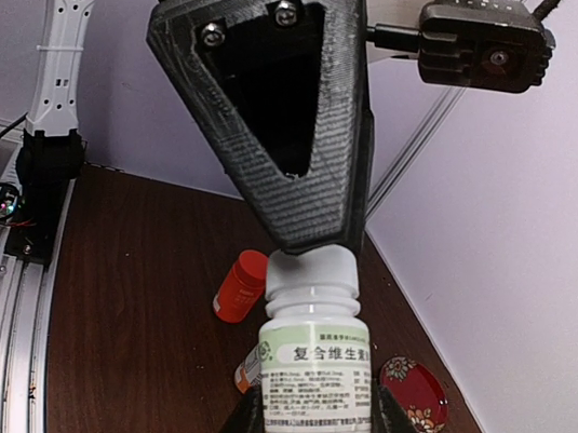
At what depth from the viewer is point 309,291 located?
8.6 centimetres

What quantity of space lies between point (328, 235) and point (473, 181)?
78.0cm

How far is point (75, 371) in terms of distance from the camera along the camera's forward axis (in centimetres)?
34.2

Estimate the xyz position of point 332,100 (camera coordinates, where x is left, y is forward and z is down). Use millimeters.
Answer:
(-10, 82, -27)

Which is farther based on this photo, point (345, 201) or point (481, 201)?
point (481, 201)

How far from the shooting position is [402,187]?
0.918m

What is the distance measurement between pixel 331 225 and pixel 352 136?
21mm

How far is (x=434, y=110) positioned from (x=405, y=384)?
64.7 cm

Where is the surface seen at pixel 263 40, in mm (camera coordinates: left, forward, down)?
(8, 94, -49)

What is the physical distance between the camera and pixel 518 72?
4.58 inches

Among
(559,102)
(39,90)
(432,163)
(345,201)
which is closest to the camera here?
(345,201)

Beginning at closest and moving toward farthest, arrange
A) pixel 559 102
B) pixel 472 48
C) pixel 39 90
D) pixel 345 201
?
1. pixel 345 201
2. pixel 472 48
3. pixel 39 90
4. pixel 559 102

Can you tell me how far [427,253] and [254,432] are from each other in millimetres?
813

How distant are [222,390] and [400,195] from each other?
680 mm

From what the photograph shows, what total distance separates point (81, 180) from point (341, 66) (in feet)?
2.019

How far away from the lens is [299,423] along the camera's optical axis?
7.0 centimetres

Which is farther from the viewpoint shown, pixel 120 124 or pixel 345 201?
pixel 120 124

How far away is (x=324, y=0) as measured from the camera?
3.35 inches

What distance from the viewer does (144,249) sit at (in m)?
0.537

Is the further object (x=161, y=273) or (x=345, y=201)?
(x=161, y=273)

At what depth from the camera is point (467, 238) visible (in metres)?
0.730

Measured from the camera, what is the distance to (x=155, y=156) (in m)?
0.699

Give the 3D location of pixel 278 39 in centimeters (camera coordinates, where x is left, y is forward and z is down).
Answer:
(0.3, 9.4, -4.9)
